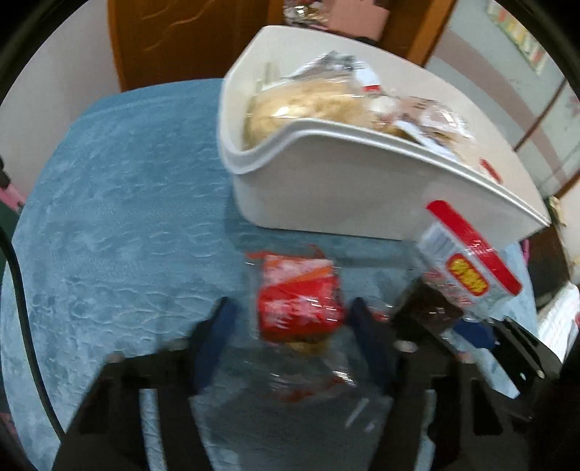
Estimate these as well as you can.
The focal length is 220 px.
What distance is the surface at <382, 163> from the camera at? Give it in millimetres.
79 millimetres
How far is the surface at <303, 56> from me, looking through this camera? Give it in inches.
7.9 inches
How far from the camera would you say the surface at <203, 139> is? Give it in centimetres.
14.8 centimetres
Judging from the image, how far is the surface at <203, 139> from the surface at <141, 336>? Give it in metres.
0.141 metres
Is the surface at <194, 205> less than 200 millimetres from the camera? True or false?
true
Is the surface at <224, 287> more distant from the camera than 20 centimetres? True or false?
false
